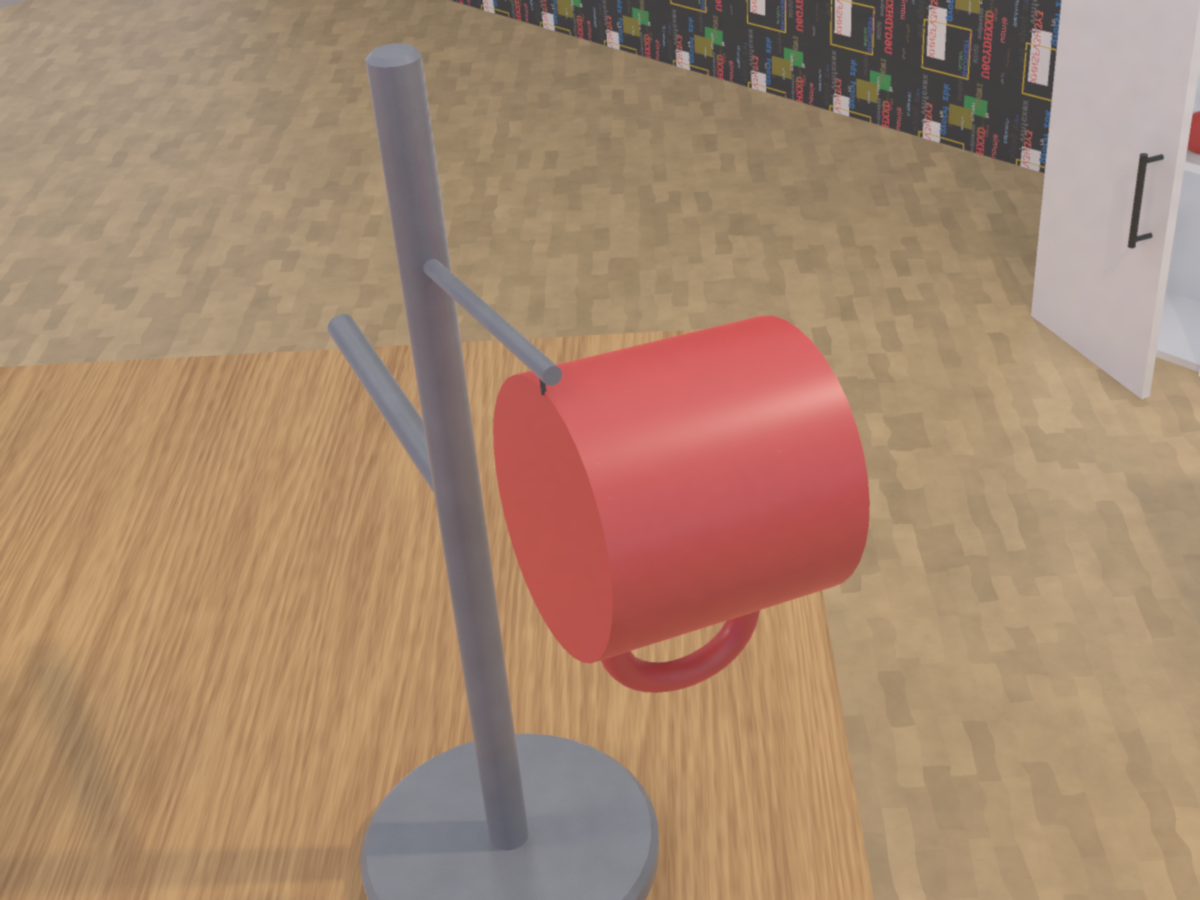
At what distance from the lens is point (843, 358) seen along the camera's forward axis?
7.881ft

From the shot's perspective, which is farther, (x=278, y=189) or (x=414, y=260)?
(x=278, y=189)

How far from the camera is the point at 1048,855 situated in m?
1.57

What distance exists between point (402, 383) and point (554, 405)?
0.58 meters

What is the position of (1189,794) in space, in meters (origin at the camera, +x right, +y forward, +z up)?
(0.618, 1.625, -0.361)

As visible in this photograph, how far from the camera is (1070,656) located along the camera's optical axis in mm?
1812

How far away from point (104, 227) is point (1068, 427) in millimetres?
1850

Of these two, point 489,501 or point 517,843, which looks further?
point 489,501

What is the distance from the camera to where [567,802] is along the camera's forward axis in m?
0.66

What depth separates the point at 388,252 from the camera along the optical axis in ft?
9.25

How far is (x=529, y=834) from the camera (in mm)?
651

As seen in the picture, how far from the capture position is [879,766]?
1688 mm

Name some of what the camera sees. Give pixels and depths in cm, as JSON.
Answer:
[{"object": "mug", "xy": [680, 493], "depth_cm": 41.8}]

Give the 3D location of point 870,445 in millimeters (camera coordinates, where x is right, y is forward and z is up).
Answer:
(384, 2200, 6)

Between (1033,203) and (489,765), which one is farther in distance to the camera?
(1033,203)

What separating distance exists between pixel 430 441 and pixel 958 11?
2.60 m

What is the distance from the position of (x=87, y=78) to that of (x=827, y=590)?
2562mm

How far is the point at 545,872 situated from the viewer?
633mm
